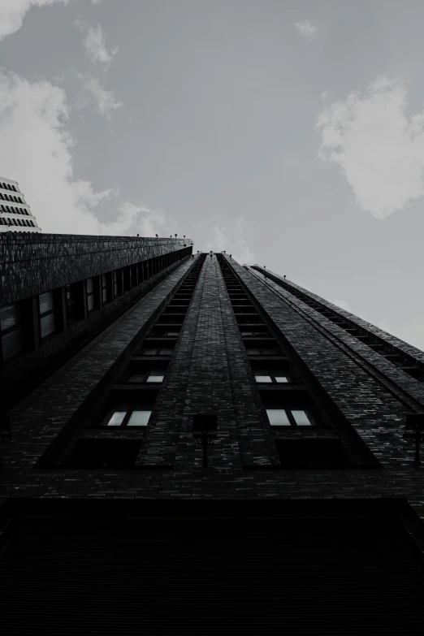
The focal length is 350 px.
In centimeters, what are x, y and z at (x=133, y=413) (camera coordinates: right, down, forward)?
(-301, 365, 1334)

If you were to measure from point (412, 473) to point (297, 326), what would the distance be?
14524 millimetres

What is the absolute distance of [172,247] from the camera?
186ft

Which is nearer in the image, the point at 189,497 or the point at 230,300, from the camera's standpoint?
the point at 189,497

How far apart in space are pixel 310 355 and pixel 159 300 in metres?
15.7

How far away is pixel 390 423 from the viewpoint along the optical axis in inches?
436

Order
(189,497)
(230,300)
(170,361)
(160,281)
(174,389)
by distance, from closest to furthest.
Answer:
1. (189,497)
2. (174,389)
3. (170,361)
4. (230,300)
5. (160,281)

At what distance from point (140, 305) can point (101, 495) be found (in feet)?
67.0

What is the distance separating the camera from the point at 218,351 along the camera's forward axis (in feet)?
57.5

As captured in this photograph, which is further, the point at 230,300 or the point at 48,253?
the point at 230,300

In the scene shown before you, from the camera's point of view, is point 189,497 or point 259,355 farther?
point 259,355

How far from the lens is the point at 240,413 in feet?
39.1

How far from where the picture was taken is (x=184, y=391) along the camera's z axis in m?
13.4

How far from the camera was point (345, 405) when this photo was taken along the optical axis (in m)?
12.2

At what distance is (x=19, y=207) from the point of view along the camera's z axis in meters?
69.5

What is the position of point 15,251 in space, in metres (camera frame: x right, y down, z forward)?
(-6.36, -2.15, 11.21)

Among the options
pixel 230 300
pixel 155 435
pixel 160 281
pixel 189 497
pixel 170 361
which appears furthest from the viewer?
pixel 160 281

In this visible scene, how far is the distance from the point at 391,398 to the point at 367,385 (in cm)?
116

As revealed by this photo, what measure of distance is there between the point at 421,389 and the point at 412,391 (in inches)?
24.0

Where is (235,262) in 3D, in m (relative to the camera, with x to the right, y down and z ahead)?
(5.51, -12.71, 79.94)

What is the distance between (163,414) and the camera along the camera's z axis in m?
11.8

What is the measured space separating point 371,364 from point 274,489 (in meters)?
10.2

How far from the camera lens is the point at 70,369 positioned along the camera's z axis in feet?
48.6
